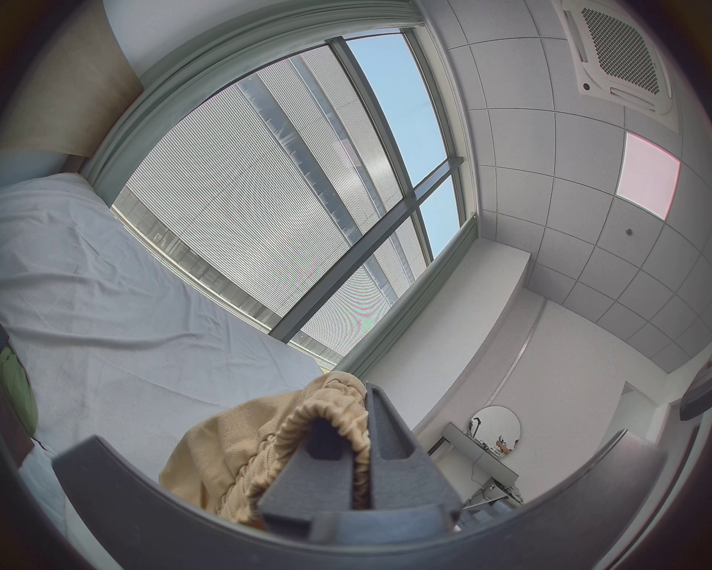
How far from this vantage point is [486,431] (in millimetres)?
1655

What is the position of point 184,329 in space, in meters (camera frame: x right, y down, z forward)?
(-0.625, 0.163, 0.550)

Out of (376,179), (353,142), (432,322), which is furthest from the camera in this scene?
(432,322)

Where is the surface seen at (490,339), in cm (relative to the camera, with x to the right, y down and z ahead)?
(163.6, 65.7, 199.4)

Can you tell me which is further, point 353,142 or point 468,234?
point 468,234

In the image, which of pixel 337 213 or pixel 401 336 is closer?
pixel 337 213

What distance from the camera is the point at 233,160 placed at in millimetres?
812

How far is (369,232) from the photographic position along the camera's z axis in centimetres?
158.8

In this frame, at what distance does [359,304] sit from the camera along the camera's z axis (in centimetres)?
177.0

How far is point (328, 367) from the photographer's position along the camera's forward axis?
1.835m

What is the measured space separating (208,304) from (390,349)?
6.017ft

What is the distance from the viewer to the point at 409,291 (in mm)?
1978

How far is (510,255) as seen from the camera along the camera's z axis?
2130mm

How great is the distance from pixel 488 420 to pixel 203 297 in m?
3.009

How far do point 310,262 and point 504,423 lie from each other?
2798 mm

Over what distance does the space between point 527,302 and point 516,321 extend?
39.4 cm

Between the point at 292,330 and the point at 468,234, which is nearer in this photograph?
the point at 292,330

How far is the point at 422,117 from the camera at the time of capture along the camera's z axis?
4.695ft

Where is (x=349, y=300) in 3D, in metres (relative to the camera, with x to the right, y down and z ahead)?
(-0.054, 0.131, 1.668)

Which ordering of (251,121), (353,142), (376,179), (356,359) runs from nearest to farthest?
(251,121)
(353,142)
(376,179)
(356,359)

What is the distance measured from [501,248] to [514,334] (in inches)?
48.23

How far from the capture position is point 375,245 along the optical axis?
1.528 m

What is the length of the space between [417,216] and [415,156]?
1.940ft
